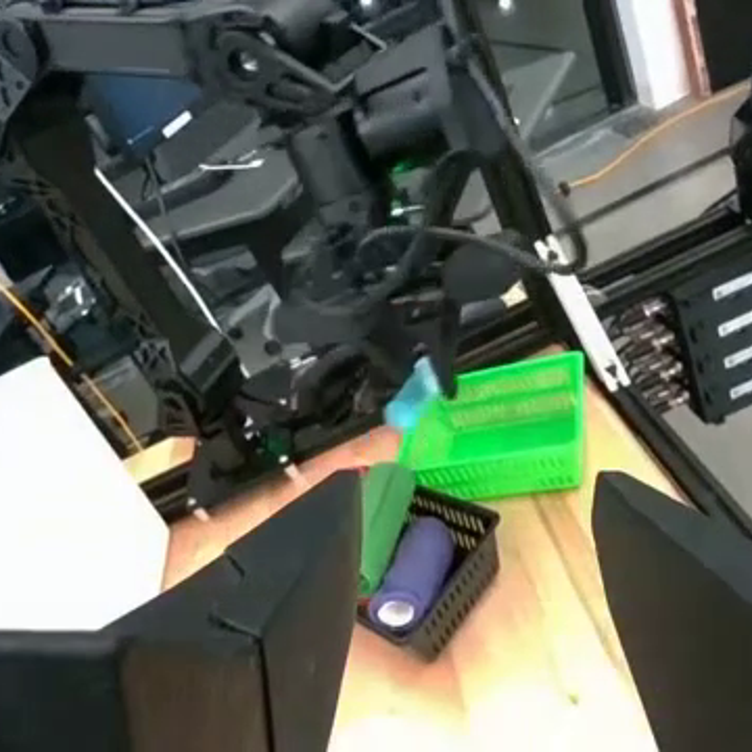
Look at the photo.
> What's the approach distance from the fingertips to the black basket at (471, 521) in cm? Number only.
34.4
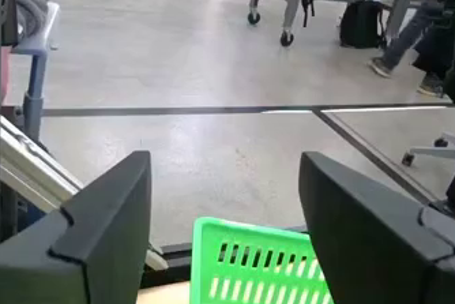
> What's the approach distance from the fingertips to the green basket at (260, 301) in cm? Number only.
11.8
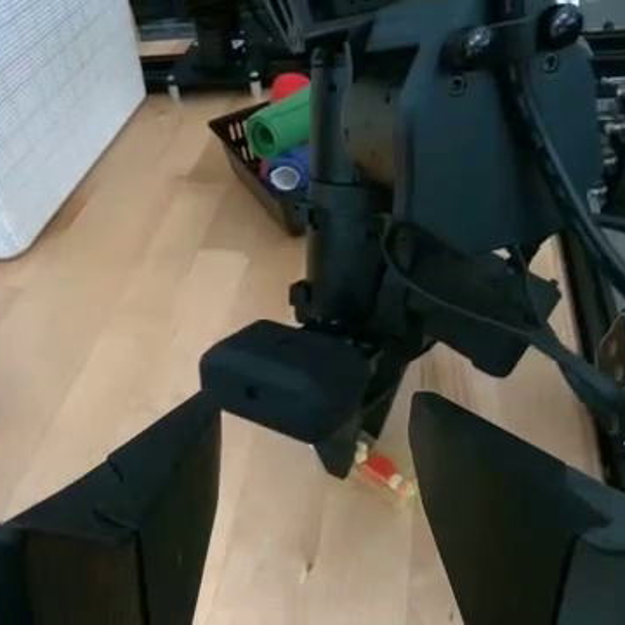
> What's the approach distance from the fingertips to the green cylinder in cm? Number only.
38.7
